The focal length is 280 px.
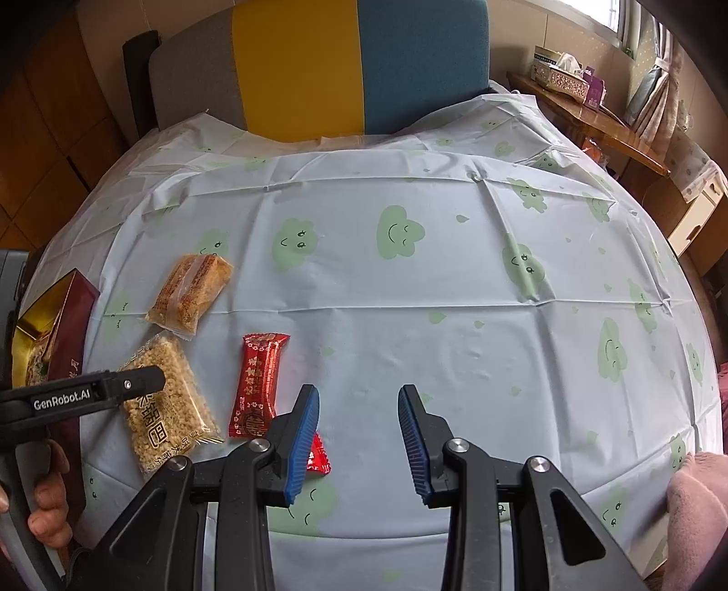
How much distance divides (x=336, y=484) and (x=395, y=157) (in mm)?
353

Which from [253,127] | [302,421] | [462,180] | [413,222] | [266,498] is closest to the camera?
[266,498]

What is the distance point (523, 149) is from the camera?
406 millimetres

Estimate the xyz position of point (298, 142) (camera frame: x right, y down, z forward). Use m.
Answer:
(-0.175, -0.520, 0.703)

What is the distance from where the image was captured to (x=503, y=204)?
0.27 m

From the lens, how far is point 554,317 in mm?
200

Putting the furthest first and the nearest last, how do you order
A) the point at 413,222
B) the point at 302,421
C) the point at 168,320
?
the point at 413,222 > the point at 168,320 > the point at 302,421

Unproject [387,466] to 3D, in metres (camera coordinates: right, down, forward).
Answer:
(0.019, 0.095, 0.160)

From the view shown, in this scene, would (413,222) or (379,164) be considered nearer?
(413,222)

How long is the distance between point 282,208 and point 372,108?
0.63 metres

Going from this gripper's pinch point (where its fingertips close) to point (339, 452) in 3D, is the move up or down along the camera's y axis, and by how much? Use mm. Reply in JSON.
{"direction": "down", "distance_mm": 51}

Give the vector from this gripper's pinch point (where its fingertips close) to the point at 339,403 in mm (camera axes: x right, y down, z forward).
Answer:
(-13, 22, 54)

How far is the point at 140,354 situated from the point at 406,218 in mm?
276

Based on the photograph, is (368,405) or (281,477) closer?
(281,477)

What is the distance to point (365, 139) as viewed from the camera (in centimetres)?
68.6

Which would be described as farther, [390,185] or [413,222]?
[390,185]

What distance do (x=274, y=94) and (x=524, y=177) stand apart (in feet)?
2.44

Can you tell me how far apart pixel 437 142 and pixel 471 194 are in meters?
0.38

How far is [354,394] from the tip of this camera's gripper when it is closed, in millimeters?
59

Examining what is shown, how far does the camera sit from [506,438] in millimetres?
161

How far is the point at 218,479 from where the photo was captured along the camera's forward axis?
63 mm

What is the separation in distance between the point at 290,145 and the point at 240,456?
0.85 metres

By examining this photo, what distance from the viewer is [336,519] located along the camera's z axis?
0.14 meters

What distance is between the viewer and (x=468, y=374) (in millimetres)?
187

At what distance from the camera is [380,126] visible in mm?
692

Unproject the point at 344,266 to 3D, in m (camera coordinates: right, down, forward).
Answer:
(-0.011, -0.044, 0.238)

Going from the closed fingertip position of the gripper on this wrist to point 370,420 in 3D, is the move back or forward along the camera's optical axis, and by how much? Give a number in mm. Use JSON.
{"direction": "forward", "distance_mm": 47}
